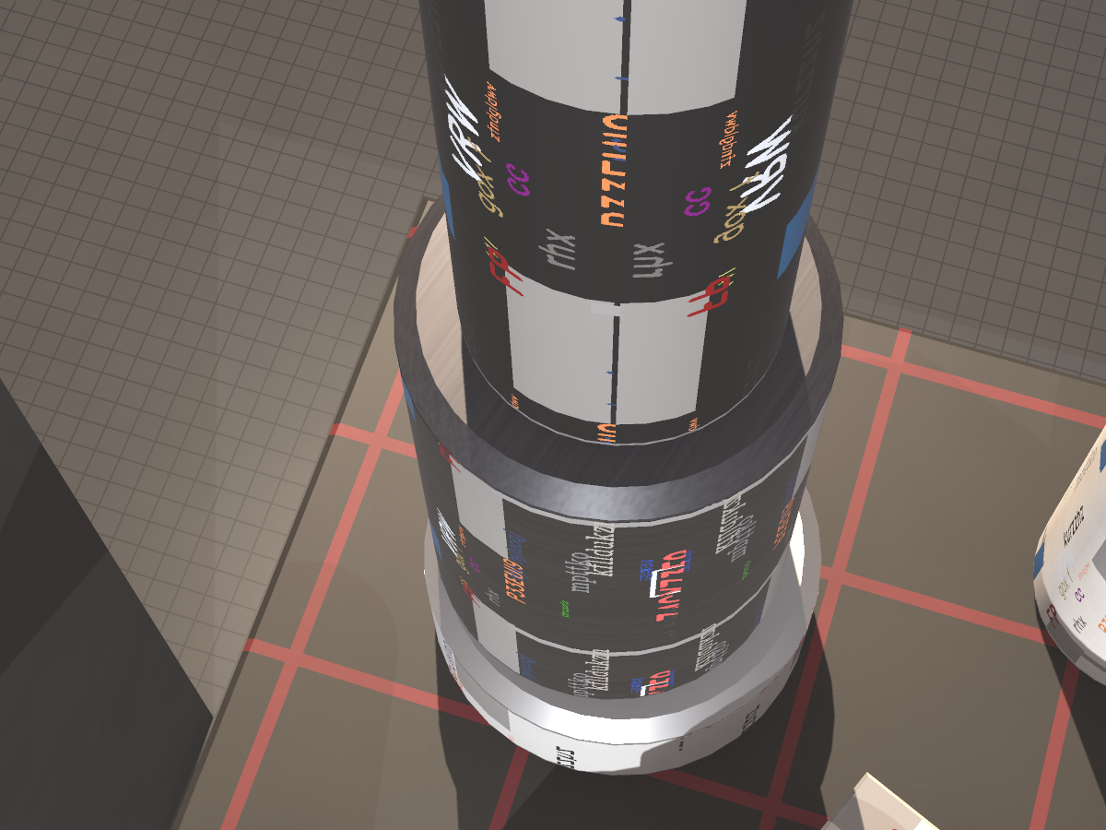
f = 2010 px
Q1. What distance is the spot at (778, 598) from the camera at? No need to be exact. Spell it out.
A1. four hundred twenty-two millimetres

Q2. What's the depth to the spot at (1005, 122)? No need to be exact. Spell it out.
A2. one thousand three hundred seventy-two millimetres

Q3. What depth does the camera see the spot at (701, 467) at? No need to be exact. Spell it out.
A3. three hundred fifteen millimetres

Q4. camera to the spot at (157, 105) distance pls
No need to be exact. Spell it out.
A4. one thousand three hundred eighty-seven millimetres

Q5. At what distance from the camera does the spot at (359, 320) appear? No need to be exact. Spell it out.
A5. one thousand three hundred seventeen millimetres

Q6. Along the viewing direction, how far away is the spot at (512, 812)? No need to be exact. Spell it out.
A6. four hundred thirty-nine millimetres

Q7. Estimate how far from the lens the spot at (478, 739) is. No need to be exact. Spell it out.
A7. four hundred forty-six millimetres

